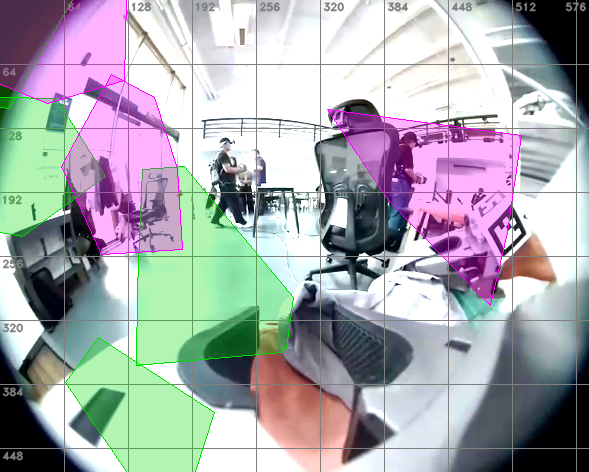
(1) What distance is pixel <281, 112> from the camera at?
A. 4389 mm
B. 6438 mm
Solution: A
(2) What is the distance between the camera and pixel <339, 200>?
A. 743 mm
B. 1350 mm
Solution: A
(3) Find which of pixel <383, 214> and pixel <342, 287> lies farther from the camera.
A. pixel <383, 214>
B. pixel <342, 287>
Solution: B
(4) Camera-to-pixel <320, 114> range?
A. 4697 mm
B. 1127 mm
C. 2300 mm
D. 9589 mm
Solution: A
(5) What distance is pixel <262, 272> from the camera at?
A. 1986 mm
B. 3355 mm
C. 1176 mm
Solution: C
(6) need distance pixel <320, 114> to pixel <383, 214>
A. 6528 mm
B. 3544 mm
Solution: A
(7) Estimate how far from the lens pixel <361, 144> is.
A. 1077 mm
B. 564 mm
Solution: B
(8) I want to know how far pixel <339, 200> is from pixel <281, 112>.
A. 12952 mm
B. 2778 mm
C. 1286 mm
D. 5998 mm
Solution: D
